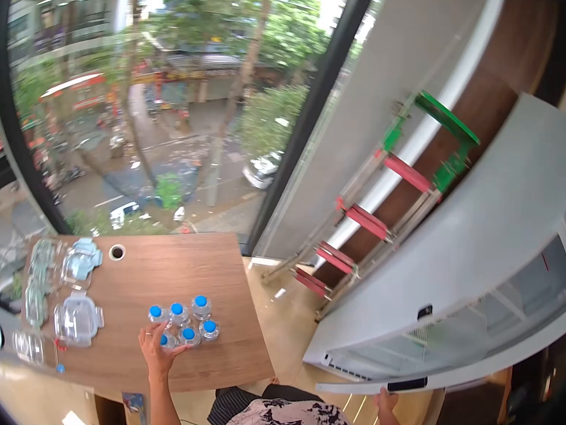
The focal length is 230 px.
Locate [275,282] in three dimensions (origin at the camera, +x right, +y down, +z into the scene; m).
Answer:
(-0.052, 0.495, 1.550)

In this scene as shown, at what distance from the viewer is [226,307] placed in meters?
0.682

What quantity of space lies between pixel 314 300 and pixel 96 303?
1365 millimetres

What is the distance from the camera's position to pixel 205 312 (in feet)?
1.874

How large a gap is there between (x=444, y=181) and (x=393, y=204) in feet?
1.279

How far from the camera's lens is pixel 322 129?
2.657 feet

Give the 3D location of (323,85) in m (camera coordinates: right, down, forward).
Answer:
(0.148, -0.451, 0.702)

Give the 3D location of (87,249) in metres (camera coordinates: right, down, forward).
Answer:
(-0.710, 0.156, 0.582)

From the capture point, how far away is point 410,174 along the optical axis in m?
0.784

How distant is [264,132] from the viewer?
6.573 m

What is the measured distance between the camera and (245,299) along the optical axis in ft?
2.410

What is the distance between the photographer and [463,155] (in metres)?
0.609

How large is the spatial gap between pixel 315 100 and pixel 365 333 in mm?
1093

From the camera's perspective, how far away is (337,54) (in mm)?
615

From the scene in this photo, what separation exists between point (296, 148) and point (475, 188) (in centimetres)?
78.6

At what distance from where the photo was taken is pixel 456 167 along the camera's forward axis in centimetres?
64.3
